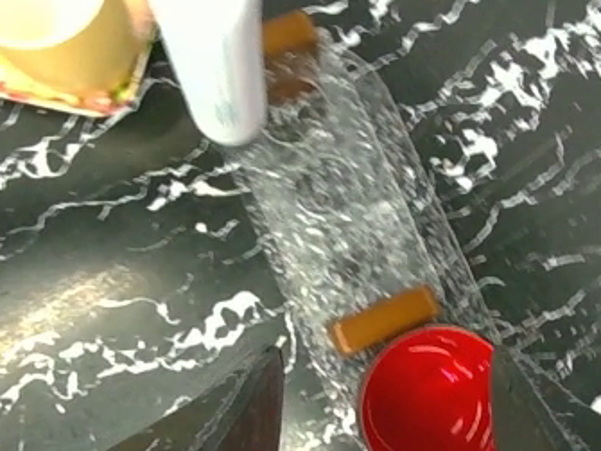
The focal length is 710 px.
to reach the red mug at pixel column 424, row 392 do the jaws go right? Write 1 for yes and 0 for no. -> 1
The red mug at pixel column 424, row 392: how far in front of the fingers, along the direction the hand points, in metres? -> 0.137 metres
